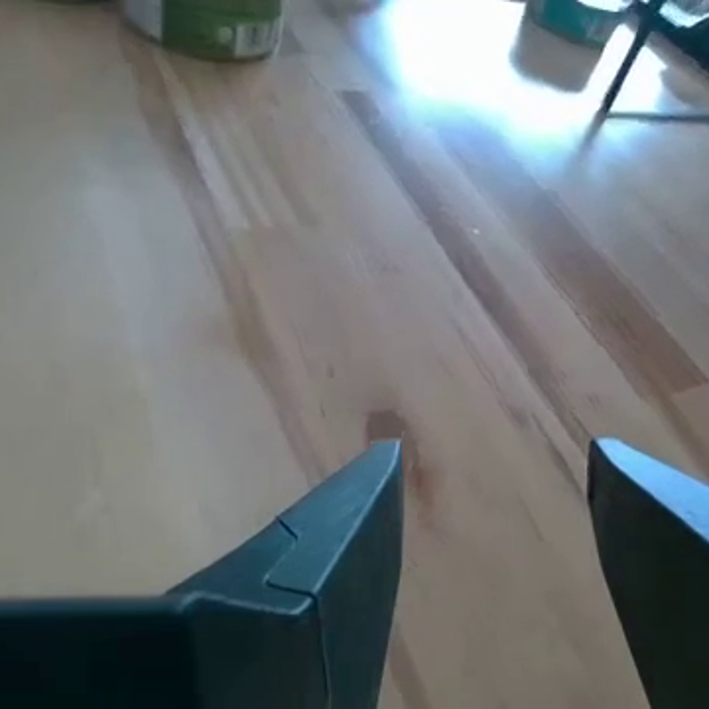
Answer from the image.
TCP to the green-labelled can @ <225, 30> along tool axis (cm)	26.0
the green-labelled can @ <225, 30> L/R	left
